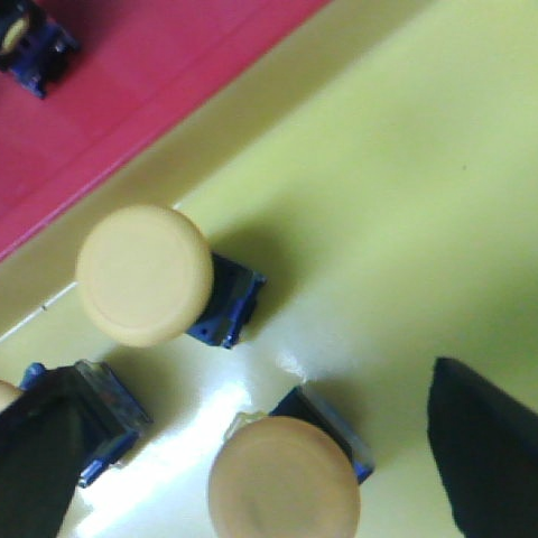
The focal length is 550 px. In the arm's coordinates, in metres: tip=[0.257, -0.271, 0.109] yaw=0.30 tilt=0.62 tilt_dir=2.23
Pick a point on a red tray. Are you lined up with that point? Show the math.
Red tray: pixel (64, 113)
Where the gripper would land if lowered straight down: (306, 396)
Offset right in the picture ≈ -0.106 m
Offset up in the picture ≈ 0.123 m
Picture right, in the arm's axes = (cos(yaw), sin(yaw)) = (cos(0.30), sin(0.30)) = (0.955, 0.296)
Picture up, in the arm's axes = (-sin(yaw), cos(yaw)) = (-0.296, 0.955)
Move = offset right · picture right + offset up · picture up = -0.106 · (0.955, 0.296) + 0.123 · (-0.296, 0.955) = (-0.138, 0.086) m
New position = tip + move = (0.257, -0.271) + (-0.138, 0.086) = (0.119, -0.185) m
Distance to move = √((-0.138)² + 0.086²) = 0.163 m
Lined up (within 0.02 m)? 0.163 ≥ 0.02, so no
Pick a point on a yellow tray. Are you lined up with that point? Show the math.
Yellow tray: pixel (435, 189)
Where the gripper would land if lowered straight down: (306, 396)
Offset right in the picture ≈ 0.047 m
Offset up in the picture ≈ 0.073 m
Picture right, in the arm's axes = (cos(yaw), sin(yaw)) = (cos(0.30), sin(0.30)) = (0.955, 0.296)
Picture up, in the arm's axes = (-sin(yaw), cos(yaw)) = (-0.296, 0.955)
Move = offset right · picture right + offset up · picture up = 0.047 · (0.955, 0.296) + 0.073 · (-0.296, 0.955) = (0.023, 0.084) m
New position = tip + move = (0.257, -0.271) + (0.023, 0.084) = (0.280, -0.187) m
Distance to move = √(0.023² + 0.084²) = 0.087 m
Lined up (within 0.02 m)? 0.087 ≥ 0.02, so no
